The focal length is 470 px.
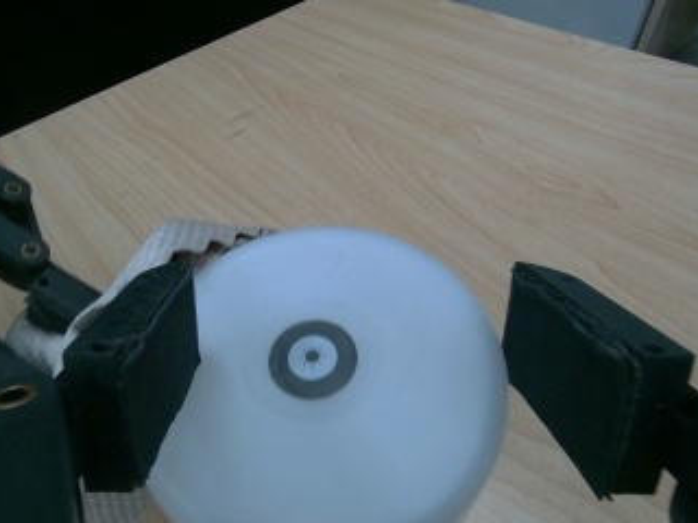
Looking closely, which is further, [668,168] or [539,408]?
[668,168]

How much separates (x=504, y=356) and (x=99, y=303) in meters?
0.114

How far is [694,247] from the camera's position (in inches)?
10.67

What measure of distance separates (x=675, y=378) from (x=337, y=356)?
0.193ft

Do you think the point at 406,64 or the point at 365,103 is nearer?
the point at 365,103

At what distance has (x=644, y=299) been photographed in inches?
9.84

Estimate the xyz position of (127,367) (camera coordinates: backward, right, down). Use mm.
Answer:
(-63, -31, 15)

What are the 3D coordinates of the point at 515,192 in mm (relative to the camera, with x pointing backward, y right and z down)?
(-308, 105, -43)

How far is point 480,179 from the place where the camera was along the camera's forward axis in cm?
31.8

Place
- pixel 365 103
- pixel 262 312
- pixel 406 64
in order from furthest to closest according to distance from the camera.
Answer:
pixel 406 64, pixel 365 103, pixel 262 312

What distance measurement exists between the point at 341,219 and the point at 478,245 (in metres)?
0.084

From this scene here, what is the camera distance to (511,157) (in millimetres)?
332

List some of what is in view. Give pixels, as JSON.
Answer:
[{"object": "cloth", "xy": [177, 236]}]

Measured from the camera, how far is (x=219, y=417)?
85mm

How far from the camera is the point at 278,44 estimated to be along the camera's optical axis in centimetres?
47.4

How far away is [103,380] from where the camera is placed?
6.2 centimetres

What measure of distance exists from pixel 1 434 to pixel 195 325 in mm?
38

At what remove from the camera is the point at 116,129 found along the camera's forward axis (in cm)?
39.2
